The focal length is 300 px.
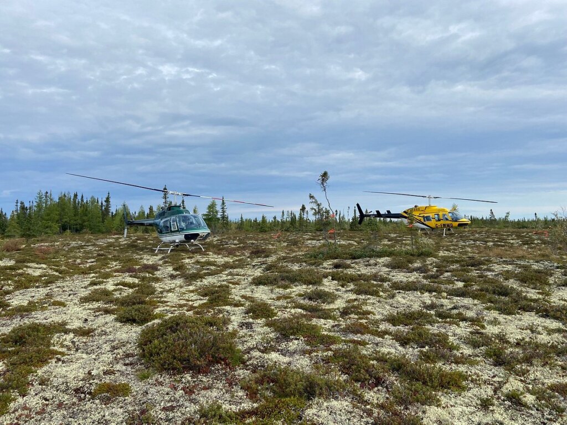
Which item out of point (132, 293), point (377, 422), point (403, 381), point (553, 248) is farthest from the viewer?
point (553, 248)

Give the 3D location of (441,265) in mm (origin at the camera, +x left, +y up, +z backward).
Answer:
(-9848, -3329, -18469)

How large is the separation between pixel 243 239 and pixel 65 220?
6342 cm

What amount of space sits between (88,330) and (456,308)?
41.7 feet

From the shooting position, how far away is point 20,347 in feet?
26.3

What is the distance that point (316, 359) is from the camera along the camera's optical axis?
291 inches

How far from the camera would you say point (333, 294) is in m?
13.0

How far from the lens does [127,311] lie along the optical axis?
10.5m

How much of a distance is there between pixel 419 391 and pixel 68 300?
13699 millimetres

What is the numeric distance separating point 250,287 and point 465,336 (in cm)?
959

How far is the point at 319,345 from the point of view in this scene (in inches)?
322

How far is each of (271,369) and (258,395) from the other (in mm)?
906

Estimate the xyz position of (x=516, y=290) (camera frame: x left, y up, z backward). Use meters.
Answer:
(-9.83, -3.30, -12.48)

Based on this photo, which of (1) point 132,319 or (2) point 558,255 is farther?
(2) point 558,255

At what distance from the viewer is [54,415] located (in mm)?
5480

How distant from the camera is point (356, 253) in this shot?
76.5 feet

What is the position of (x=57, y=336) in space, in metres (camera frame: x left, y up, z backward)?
(6.74, -3.71, -8.85)

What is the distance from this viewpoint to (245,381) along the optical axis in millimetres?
6406

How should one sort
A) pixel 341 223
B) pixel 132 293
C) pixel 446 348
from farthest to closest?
pixel 341 223 → pixel 132 293 → pixel 446 348

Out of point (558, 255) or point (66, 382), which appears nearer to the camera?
point (66, 382)

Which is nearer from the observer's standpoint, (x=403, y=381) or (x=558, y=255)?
(x=403, y=381)

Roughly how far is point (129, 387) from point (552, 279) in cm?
1828

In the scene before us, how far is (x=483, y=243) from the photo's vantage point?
1198 inches
